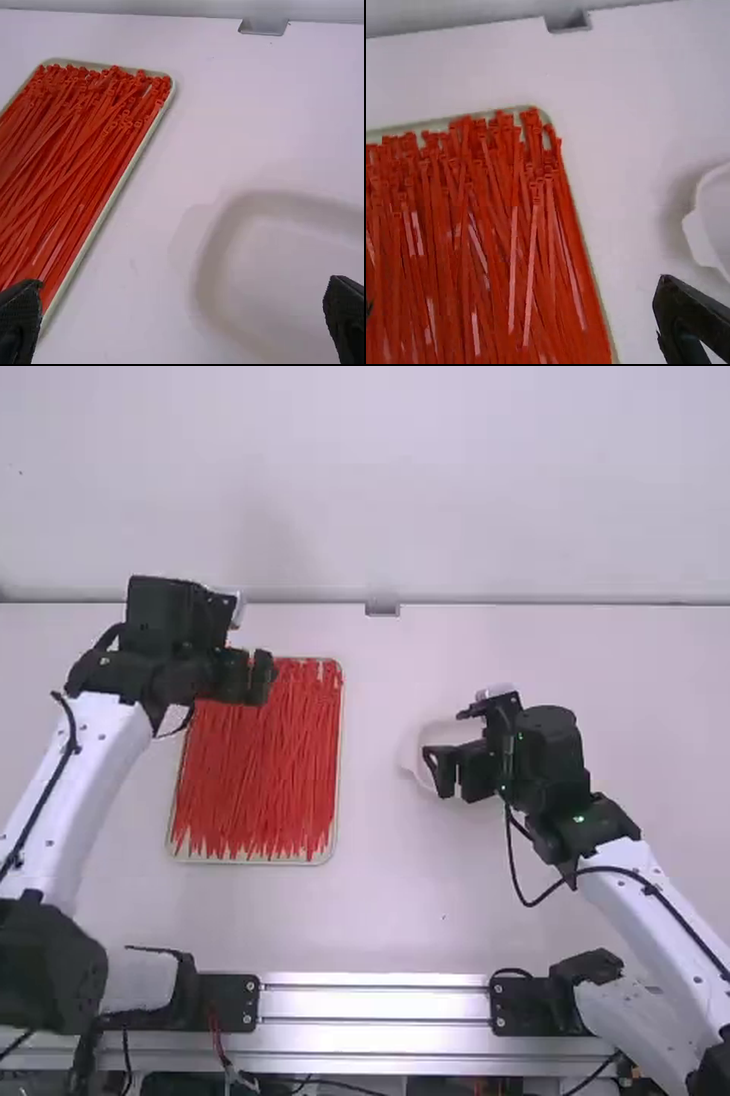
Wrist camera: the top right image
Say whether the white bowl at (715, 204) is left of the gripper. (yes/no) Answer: no
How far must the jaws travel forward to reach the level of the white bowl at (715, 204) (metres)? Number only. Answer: 0.251
